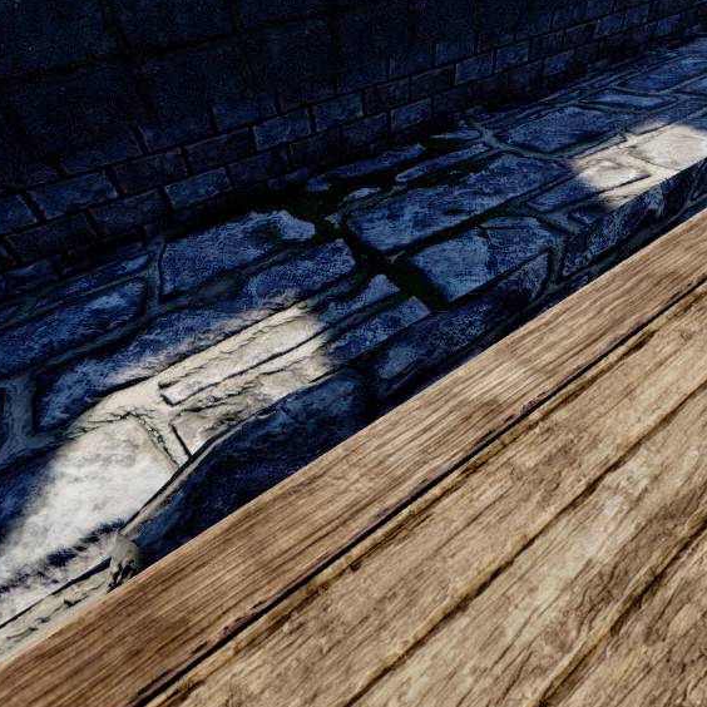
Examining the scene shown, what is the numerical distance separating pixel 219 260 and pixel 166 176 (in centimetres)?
59

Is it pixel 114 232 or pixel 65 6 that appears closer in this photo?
pixel 65 6

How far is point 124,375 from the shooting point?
1385 mm

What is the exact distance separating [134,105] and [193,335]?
45.9 inches

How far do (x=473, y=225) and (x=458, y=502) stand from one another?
52.7 inches

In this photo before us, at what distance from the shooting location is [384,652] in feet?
2.49

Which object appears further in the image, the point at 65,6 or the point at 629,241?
the point at 629,241

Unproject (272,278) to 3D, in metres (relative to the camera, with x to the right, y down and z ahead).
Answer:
(-0.35, -0.32, 1.72)

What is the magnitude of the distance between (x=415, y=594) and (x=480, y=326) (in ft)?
3.75

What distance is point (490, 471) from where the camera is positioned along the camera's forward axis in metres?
0.99

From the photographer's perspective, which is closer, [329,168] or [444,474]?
[444,474]

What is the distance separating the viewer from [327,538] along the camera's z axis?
882 mm

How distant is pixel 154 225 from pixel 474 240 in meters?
1.64

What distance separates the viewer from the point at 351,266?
5.64 ft

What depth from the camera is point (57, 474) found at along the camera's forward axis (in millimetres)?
1121

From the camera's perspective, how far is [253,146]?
86.7 inches

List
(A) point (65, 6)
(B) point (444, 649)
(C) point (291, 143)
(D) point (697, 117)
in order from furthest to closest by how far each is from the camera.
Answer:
(D) point (697, 117)
(C) point (291, 143)
(A) point (65, 6)
(B) point (444, 649)

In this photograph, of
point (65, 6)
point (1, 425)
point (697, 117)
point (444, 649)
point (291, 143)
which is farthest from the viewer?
point (697, 117)

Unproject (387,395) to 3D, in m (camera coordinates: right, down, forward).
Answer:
(0.13, 0.16, 1.58)

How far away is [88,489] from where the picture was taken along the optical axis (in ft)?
3.53

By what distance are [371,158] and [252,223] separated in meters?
0.99

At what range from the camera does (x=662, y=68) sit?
329cm

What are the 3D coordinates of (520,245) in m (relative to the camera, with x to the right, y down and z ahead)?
(0.70, -0.45, 1.69)
